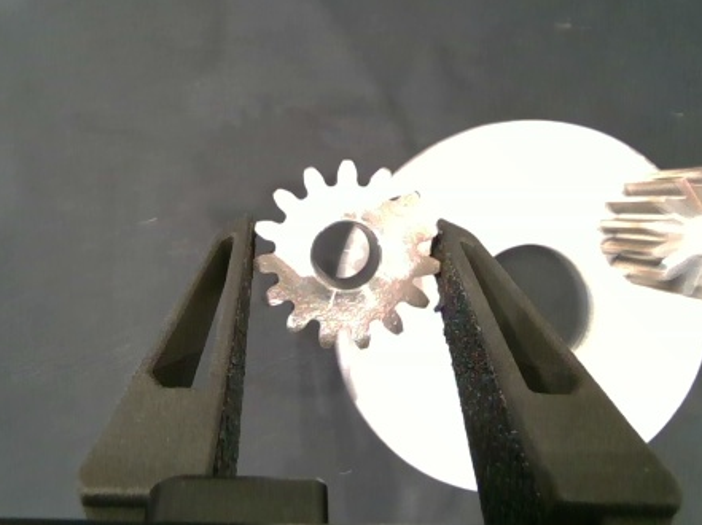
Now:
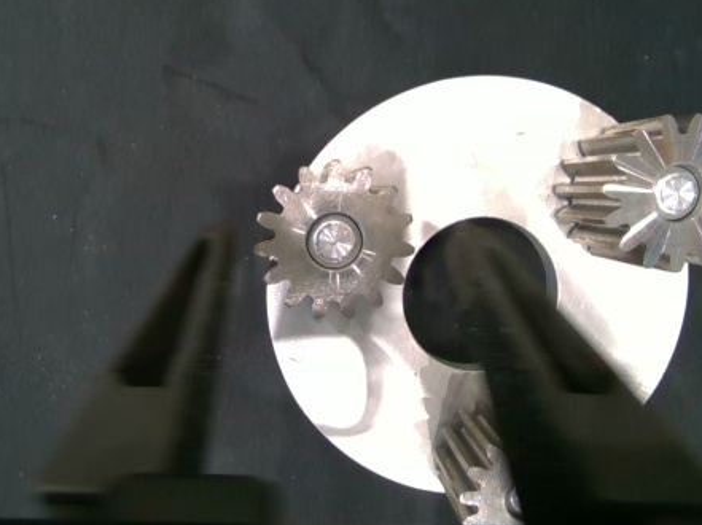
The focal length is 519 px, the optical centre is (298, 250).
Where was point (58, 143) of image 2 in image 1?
[159, 155]
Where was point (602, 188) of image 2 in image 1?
[644, 225]
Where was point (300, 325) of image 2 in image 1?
hidden
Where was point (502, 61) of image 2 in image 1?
[556, 109]
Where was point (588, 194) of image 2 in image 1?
[631, 230]
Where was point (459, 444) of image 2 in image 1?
hidden
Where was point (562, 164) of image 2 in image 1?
[609, 202]
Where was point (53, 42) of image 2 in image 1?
[163, 65]
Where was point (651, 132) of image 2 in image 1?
[693, 180]
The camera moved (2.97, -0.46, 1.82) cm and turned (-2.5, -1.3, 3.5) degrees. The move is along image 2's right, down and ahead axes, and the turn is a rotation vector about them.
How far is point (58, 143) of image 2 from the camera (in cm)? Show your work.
Same point in image 1: (159, 155)
Lens distortion: small
Corrected for the turn = (159, 155) rotated by (2.5, 1.3, -3.5) degrees = (164, 140)
Shift in x = 164 − 58 = 106 px
Pixels from centre = 164 − 298 = -134 px
Depth = (focal length × move right − pixels from centre × move ahead) / shift = (519 × 2.97 − (-134) × 1.82) / 106 = (1541.43 − (-243.88)) / 106 = 1785.31 / 106 = 16.8 cm
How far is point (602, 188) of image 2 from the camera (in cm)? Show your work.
Same point in image 1: (644, 225)
Lens distortion: small
Corrected for the turn = (644, 225) rotated by (2.5, 1.3, -3.5) degrees = (660, 180)
Shift in x = 660 − 602 = 58 px
Pixels from centre = 660 − 298 = 362 px
Depth = (focal length × move right − pixels from centre × move ahead) / shift = (519 × 2.97 − 362 × 1.82) / 58 = (1541.43 − 658.84) / 58 = 882.59 / 58 = 15.2 cm
